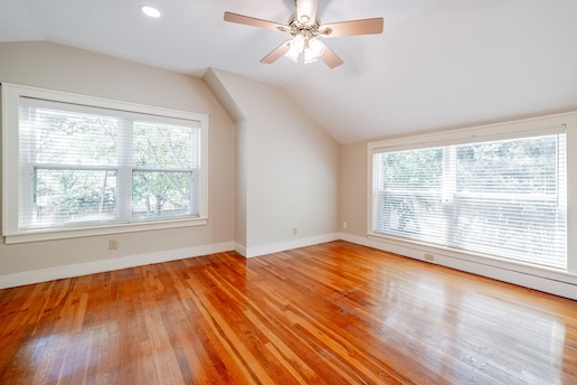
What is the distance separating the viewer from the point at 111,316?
240 cm

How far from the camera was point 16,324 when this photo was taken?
7.59 feet

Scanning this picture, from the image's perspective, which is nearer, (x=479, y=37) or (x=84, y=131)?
(x=479, y=37)

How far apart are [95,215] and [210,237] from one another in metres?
1.49

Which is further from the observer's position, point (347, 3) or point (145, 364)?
point (347, 3)

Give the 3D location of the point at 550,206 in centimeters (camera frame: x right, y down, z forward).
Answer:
(286, 15, 244)

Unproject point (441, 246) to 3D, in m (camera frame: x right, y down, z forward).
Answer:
(2.25, 0.79, 3.45)

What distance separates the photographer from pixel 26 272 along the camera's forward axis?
3115mm

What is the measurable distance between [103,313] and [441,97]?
167 inches

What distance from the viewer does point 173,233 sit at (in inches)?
155

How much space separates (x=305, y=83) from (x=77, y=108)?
2952 millimetres

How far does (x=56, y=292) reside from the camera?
9.53ft

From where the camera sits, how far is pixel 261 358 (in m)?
1.74

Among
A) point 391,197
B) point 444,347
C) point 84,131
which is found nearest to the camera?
point 444,347

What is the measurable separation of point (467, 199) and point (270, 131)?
122 inches

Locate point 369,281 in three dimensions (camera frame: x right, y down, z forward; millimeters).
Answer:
(999, 1068, 2939)

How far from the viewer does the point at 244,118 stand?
396 cm

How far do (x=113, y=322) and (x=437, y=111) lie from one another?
4175mm

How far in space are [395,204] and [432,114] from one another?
1.59m

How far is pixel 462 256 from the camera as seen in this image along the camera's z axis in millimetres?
3180

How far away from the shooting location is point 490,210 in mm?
2950

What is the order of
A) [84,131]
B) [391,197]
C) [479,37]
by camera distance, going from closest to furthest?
[479,37] → [84,131] → [391,197]

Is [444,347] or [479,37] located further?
[479,37]
